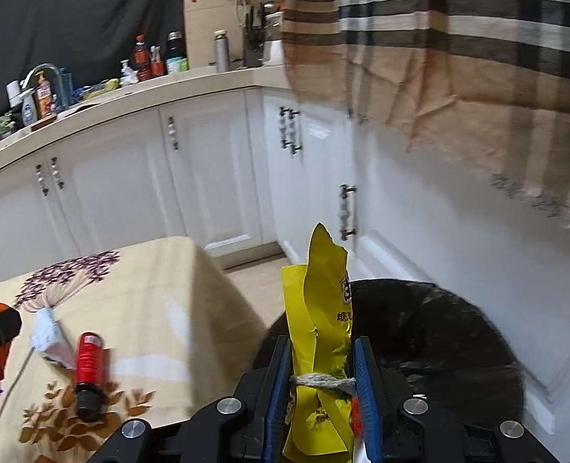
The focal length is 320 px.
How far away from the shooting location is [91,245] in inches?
41.47

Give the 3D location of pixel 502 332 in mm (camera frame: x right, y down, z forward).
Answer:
(255, 114, 295)

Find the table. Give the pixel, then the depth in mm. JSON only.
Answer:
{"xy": [158, 296], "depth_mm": 273}

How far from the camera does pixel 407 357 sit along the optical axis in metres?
0.379

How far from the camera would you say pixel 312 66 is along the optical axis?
459 millimetres

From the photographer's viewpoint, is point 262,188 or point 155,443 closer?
point 155,443

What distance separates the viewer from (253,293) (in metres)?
1.190

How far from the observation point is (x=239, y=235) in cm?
128.1

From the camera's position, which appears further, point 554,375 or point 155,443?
point 554,375

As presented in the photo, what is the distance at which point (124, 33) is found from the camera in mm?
1203

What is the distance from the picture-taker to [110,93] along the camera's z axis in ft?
4.183

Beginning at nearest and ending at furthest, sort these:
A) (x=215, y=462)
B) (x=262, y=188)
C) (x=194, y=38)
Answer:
1. (x=215, y=462)
2. (x=262, y=188)
3. (x=194, y=38)

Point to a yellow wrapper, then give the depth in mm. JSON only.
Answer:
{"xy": [317, 307], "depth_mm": 110}

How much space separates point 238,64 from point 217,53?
130 mm

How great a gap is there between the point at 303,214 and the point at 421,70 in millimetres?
673

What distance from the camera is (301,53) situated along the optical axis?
0.447m

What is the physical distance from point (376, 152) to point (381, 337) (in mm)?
287

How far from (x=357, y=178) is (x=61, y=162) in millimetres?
975

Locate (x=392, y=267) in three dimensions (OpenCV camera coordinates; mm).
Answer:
(183, 60, 516)
